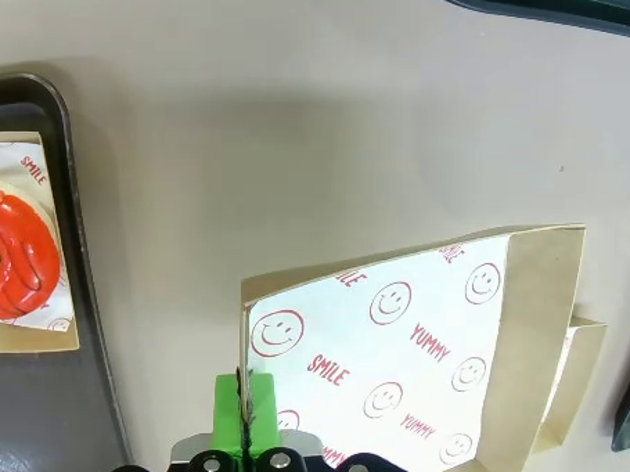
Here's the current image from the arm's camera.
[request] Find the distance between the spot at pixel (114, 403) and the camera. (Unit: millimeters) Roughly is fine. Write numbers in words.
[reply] Three hundred fifty-two millimetres.
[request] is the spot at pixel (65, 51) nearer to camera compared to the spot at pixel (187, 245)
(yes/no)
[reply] Yes.
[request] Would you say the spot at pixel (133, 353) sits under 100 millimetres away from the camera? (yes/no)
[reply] No.
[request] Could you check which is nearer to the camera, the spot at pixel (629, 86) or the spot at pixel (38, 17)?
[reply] The spot at pixel (38, 17).
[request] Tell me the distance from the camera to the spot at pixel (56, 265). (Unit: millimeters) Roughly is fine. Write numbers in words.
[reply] Two hundred seventy-two millimetres.
